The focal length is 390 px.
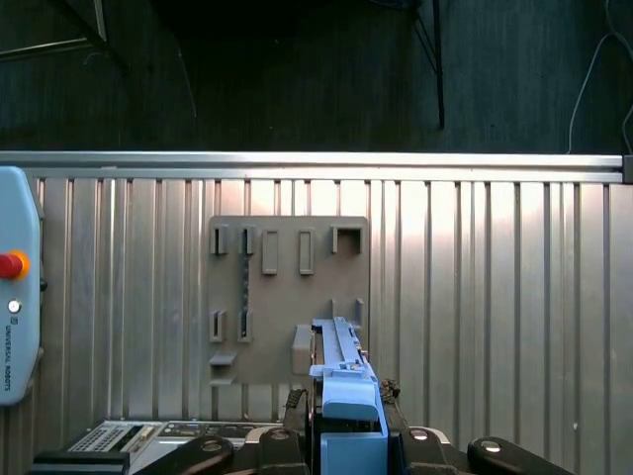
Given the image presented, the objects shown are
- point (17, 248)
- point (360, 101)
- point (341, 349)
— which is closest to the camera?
point (341, 349)

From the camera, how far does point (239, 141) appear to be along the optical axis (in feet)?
4.410

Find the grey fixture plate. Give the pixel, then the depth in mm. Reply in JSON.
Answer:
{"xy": [286, 297], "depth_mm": 503}

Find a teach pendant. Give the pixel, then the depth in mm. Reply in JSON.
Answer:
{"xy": [15, 287], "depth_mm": 473}

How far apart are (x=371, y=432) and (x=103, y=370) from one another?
50.7 cm

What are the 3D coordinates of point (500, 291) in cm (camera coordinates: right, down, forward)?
(24.4, 6.5, 51.5)

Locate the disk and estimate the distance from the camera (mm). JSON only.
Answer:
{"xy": [338, 360], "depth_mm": 161}

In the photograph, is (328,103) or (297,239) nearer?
(297,239)

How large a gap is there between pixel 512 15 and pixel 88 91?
4.921 ft

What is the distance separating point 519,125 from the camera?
1329mm

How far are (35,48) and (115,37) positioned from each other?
28.2cm

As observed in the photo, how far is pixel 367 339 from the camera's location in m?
0.511

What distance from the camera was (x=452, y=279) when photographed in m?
0.516

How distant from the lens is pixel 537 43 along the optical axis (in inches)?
52.77

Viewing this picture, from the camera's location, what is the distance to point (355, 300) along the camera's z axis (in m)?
0.505

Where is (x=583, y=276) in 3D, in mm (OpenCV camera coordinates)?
(354, 46, 515)

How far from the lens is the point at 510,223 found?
51.7 centimetres

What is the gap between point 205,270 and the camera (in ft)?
1.693

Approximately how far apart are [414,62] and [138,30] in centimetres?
97.1
